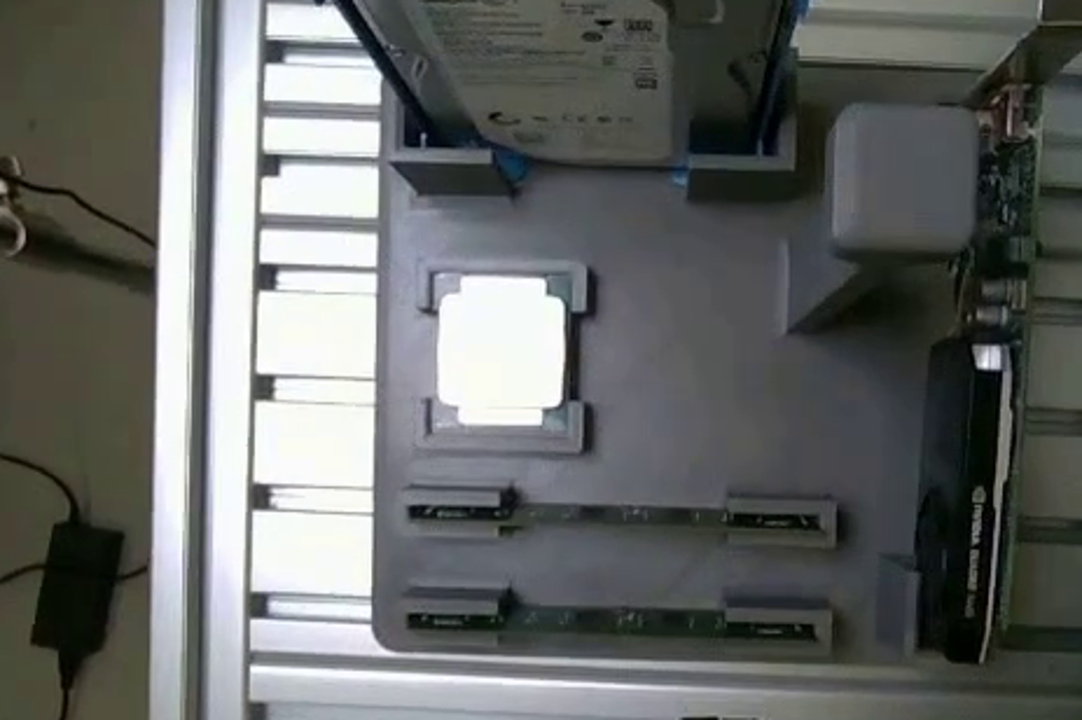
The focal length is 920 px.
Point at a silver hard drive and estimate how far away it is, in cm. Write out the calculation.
Pixel: (601, 40)
Edges: (377, 39), (784, 39)
Apparent size = 784 - 377 = 407 px
Real size: about 10.0 cm
Depth = focal length * real size / apparent size = 920 * 10.0 / 407 = 22.6 cm
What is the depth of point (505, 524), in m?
0.316
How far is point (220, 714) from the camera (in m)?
0.333
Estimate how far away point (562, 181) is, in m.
0.318
